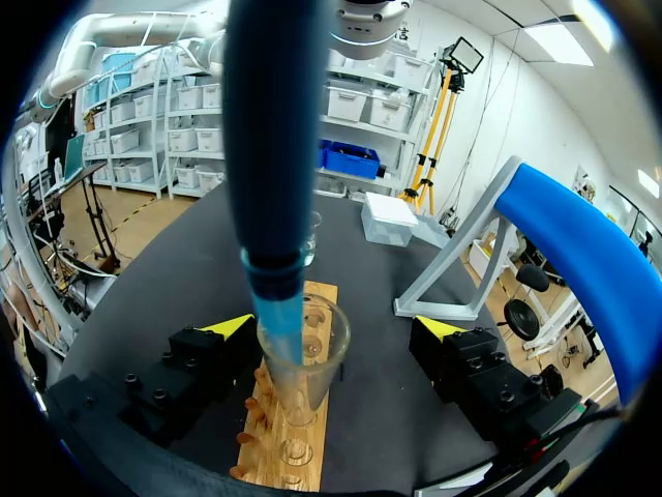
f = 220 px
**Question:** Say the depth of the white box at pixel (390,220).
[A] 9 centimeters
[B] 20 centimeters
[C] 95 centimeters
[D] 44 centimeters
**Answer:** D

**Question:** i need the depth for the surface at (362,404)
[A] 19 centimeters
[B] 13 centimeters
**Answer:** A

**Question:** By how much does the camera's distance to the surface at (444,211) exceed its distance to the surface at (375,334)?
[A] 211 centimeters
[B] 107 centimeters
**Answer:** A

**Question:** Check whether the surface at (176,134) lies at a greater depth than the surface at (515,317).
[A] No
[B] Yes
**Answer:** B

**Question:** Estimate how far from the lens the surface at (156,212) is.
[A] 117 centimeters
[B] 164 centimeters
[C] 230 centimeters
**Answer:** B

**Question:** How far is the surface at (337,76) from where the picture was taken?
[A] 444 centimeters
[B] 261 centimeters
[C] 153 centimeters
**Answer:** C

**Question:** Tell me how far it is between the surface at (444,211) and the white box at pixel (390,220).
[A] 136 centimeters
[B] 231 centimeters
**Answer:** B

